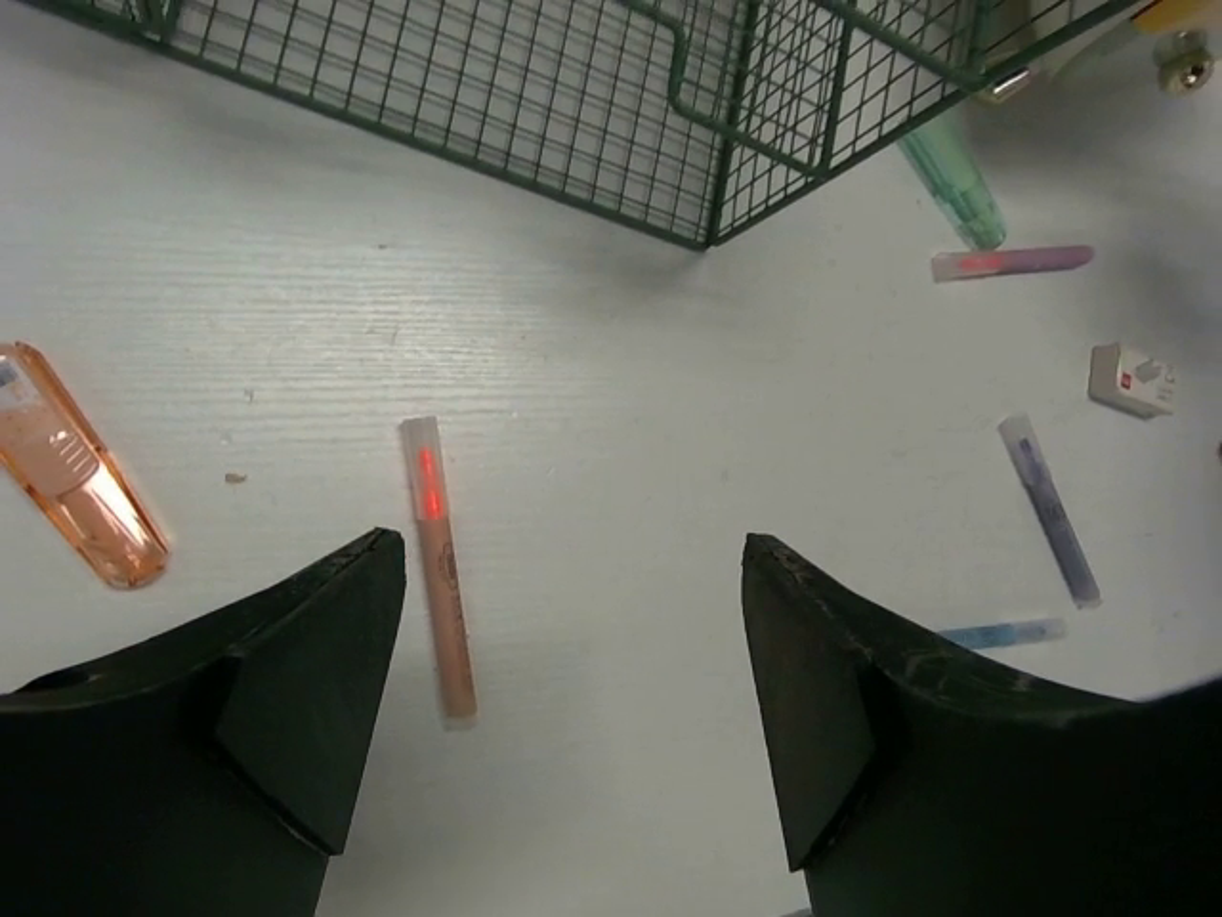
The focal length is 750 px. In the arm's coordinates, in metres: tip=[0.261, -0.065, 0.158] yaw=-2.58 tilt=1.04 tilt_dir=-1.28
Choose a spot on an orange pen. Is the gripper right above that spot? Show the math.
Orange pen: at (440, 574)
Going straight down, the gripper lands at: (427, 544)
Gap right in the image ≈ 0.006 m
Gap up in the image ≈ -0.012 m
Image right, in the arm's axes = (cos(yaw), sin(yaw)) = (cos(-2.58), sin(-2.58)) = (-0.846, -0.533)
Image up, in the arm's axes = (-sin(yaw), cos(yaw)) = (0.533, -0.846)
Move = gap right × image right + gap up × image up = 0.006 × (-0.846, -0.533) + (-0.012) × (0.533, -0.846) = (-0.011, 0.007) m
Target = tip + move = (0.261, -0.065) + (-0.011, 0.007) = (0.250, -0.058) m
Distance to move = √((-0.011)² + 0.007²) = 0.013 m
Lined up (within 0.02 m)? 0.013 < 0.02, so yes
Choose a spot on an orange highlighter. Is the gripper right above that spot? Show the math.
Orange highlighter: at (77, 488)
Going straight down, the gripper lands at: (427, 544)
Gap right in the image ≈ -0.112 m
Gap up in the image ≈ 0.017 m
Image right, in the arm's axes = (cos(yaw), sin(yaw)) = (cos(-2.58), sin(-2.58)) = (-0.846, -0.533)
Image up, in the arm's axes = (-sin(yaw), cos(yaw)) = (0.533, -0.846)
Move = gap right × image right + gap up × image up = -0.112 × (-0.846, -0.533) + 0.017 × (0.533, -0.846) = (0.104, 0.045) m
Target = tip + move = (0.261, -0.065) + (0.104, 0.045) = (0.365, -0.020) m
Distance to move = √(0.104² + 0.045²) = 0.113 m
Lined up (within 0.02 m)? 0.113 ≥ 0.02, so no
